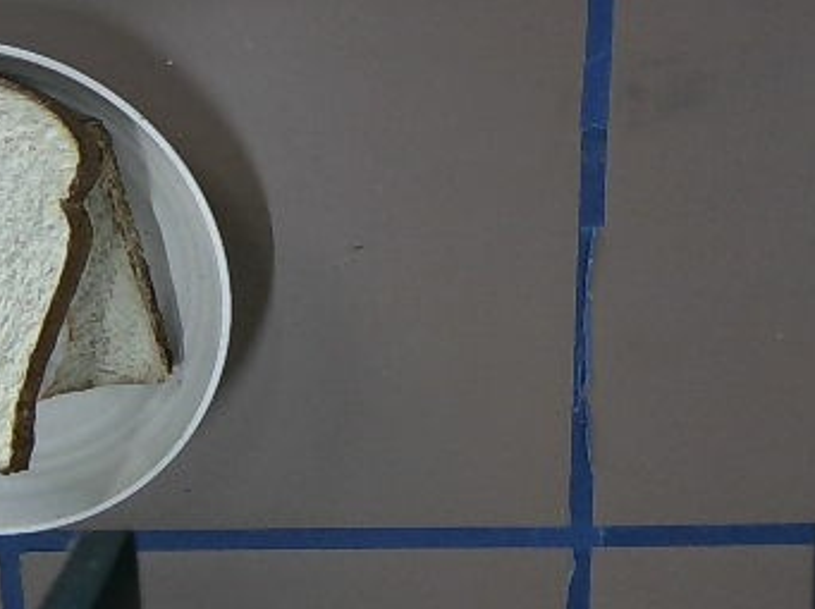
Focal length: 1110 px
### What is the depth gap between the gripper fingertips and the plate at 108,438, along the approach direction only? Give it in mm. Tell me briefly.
The axial distance from the jaws to the plate at 108,438 is 281 millimeters.

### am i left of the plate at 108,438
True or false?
False

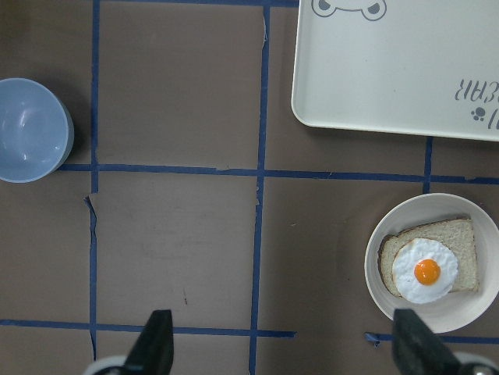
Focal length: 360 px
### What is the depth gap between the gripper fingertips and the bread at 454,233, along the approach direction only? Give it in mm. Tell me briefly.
The axial distance from the jaws to the bread at 454,233 is 346 millimeters.

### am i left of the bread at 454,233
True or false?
True

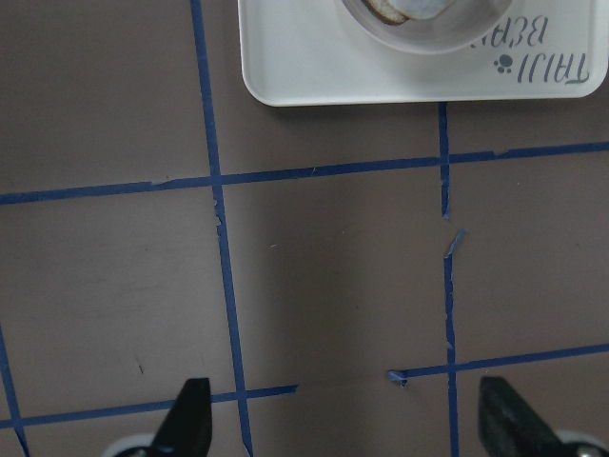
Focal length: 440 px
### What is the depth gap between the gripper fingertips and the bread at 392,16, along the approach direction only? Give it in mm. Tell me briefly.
The axial distance from the jaws to the bread at 392,16 is 307 millimeters.

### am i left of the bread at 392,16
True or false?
True

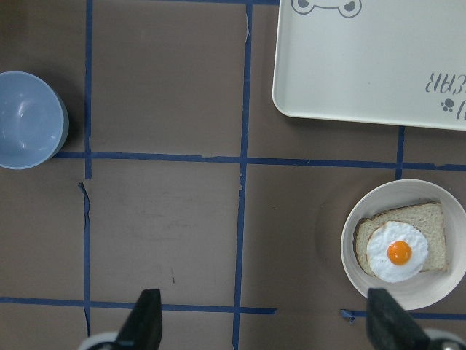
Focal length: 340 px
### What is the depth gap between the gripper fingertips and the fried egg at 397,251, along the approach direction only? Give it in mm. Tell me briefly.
The axial distance from the jaws to the fried egg at 397,251 is 330 millimeters.

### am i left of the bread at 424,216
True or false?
True

